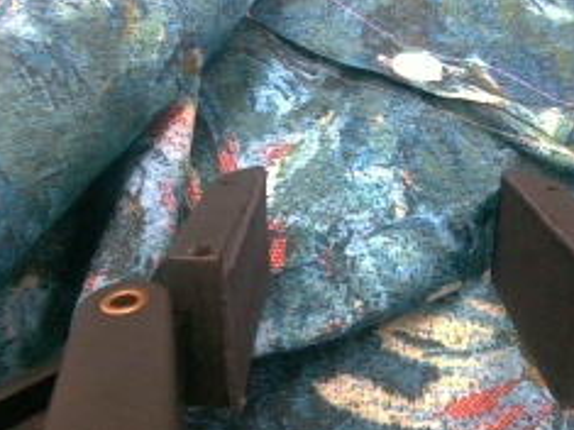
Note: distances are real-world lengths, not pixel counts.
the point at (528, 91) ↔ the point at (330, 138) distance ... 6.5cm
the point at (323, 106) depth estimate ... 11.7cm
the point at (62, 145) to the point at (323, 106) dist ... 5.4cm
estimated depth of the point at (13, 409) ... 6.7cm
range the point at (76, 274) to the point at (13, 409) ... 3.1cm
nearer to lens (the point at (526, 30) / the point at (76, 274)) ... The point at (76, 274)
